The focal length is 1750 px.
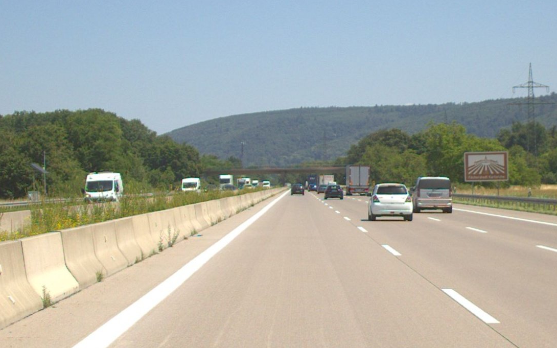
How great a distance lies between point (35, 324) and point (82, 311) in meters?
1.76

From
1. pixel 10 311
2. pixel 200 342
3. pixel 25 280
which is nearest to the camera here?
pixel 200 342

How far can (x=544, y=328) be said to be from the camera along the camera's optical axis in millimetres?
18116

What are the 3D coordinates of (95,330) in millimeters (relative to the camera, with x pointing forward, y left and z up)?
(17670, 1841, -1570)

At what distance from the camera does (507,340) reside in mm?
16741

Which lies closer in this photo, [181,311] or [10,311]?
[10,311]

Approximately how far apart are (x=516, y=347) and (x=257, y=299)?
6807 mm

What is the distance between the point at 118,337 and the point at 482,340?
3.50 meters

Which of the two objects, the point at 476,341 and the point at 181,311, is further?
the point at 181,311

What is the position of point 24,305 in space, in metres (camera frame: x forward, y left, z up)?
(18.77, 2.72, -1.40)

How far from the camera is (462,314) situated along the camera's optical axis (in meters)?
20.0

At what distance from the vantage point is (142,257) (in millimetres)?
31329

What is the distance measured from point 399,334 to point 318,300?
4964 millimetres

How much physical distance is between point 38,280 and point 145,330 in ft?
10.6

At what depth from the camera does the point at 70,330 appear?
1771 centimetres

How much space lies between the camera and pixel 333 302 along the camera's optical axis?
21622 millimetres

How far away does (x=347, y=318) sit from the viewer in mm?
19280

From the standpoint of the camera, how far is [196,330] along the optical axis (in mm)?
17732

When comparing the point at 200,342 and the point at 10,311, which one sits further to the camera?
the point at 10,311

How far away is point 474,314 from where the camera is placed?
20.0 metres

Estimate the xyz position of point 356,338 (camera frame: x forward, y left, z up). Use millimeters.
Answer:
(16926, -760, -1582)

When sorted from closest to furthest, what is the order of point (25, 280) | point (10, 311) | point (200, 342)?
point (200, 342) → point (10, 311) → point (25, 280)

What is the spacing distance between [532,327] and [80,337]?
4741mm
